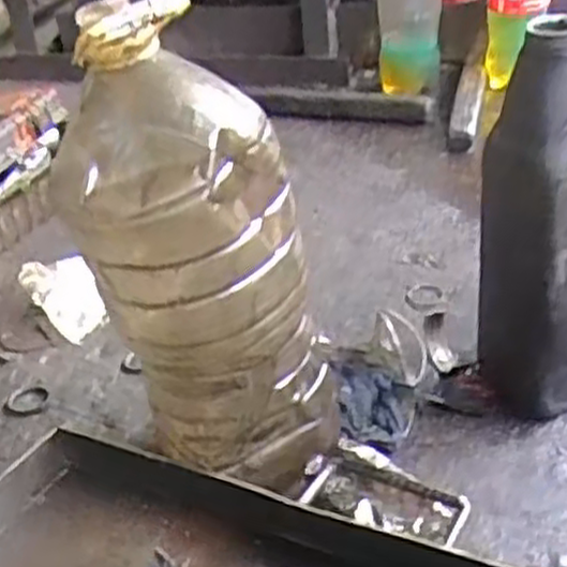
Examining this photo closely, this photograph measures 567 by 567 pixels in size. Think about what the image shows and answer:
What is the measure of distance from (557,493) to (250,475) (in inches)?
10.50

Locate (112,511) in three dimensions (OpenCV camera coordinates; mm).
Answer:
(-153, 204, 755)

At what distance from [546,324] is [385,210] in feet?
1.642

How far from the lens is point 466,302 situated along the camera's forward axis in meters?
0.995

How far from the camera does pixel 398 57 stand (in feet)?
5.152

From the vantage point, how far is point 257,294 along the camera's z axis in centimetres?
64.3

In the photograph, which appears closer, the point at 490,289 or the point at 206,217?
the point at 206,217

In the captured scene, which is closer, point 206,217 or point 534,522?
point 206,217

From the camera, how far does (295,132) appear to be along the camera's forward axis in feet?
4.922

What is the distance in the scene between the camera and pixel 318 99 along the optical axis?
5.026ft

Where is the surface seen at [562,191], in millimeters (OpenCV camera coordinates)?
(218, -71, 671)

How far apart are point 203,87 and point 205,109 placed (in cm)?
2.2

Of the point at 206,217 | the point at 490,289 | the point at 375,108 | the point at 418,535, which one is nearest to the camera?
the point at 206,217

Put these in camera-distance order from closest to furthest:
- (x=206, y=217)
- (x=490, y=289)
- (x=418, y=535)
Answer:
(x=206, y=217) < (x=418, y=535) < (x=490, y=289)

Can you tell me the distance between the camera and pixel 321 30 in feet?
7.182

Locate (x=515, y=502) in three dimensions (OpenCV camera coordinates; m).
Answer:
(0.199, 0.187, 0.709)

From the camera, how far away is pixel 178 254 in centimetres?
58.8

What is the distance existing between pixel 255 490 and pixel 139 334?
0.158m

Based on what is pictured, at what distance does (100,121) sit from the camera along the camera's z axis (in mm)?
582

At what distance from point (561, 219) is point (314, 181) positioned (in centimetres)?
69.7

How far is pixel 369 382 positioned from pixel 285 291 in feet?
0.756

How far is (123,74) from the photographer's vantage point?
0.584 metres

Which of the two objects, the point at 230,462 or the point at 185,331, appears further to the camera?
the point at 230,462
